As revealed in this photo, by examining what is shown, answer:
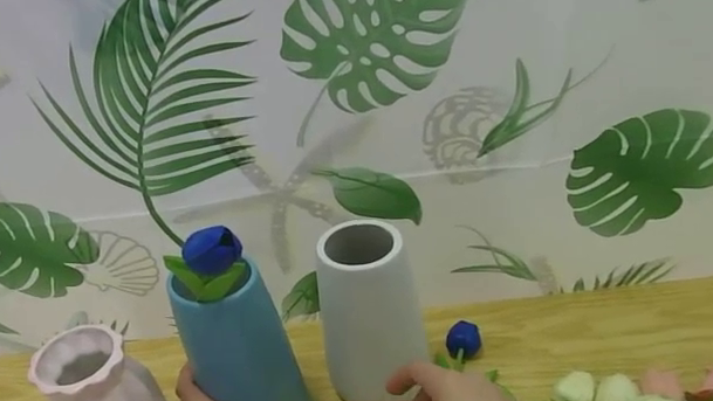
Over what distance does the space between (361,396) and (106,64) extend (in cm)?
39.2

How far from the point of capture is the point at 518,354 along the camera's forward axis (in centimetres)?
61.7

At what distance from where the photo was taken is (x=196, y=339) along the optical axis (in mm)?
452

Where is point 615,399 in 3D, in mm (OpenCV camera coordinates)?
(216, 188, 533)

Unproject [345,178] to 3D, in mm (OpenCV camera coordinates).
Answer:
(-12, -21, 557)

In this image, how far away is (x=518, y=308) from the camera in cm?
67.4

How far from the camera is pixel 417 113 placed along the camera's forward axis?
52.3 centimetres

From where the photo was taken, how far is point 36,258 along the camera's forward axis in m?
0.580

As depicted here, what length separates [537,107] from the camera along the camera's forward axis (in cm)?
52.6

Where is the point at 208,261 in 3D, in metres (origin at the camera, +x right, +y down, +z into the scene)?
(-0.087, 0.040, 0.348)

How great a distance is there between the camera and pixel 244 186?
0.553m

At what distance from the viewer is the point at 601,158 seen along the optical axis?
57.0 cm

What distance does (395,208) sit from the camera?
580 millimetres
